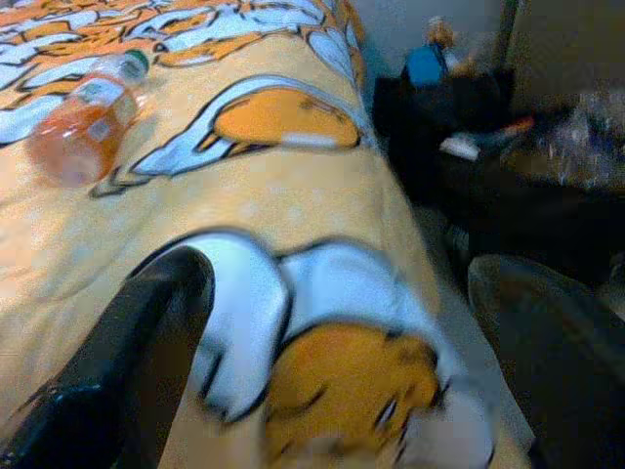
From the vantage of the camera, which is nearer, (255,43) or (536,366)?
(536,366)

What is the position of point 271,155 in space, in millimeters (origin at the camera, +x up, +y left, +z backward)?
(57, 32, -301)

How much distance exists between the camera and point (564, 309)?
7.1 centimetres

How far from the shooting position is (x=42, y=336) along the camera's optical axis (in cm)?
23.0

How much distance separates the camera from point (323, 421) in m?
0.25

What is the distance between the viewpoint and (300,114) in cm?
35.4

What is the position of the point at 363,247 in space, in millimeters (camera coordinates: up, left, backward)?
(-11, -33, -263)

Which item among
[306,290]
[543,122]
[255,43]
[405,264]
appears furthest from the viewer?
[543,122]

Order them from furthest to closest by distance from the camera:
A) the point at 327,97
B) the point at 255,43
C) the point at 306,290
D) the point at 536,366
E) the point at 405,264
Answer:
the point at 255,43 > the point at 327,97 > the point at 405,264 > the point at 306,290 > the point at 536,366

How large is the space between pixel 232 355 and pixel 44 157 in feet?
0.73

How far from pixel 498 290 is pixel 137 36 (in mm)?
680

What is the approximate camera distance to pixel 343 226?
266mm

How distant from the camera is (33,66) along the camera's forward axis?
54.4cm

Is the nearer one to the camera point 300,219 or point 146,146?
point 300,219

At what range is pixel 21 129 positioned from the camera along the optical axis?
0.37m

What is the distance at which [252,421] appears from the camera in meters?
0.23

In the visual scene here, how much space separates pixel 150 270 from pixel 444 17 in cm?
130.4

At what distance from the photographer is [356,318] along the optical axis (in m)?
0.24

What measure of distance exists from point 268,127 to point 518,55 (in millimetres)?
1064

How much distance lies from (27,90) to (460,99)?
88.1 cm

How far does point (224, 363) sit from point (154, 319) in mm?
159

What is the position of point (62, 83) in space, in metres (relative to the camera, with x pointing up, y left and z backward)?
(0.176, 0.299, -0.466)

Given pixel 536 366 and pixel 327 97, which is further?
pixel 327 97
